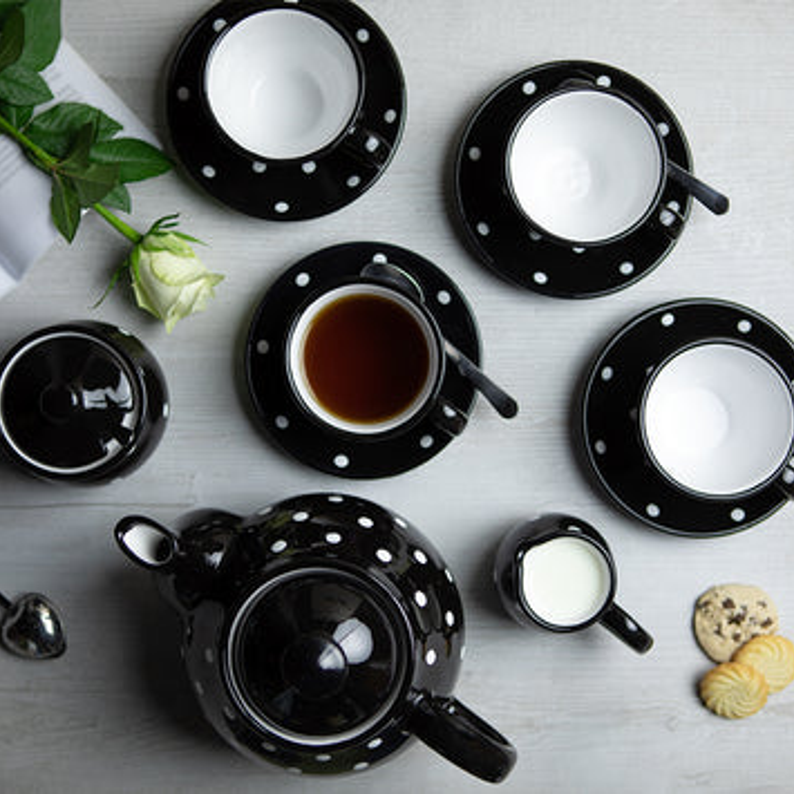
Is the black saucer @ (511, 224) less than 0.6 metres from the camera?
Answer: no
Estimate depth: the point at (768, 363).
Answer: 0.782 metres
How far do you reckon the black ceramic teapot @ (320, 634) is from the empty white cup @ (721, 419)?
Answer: 0.312 metres
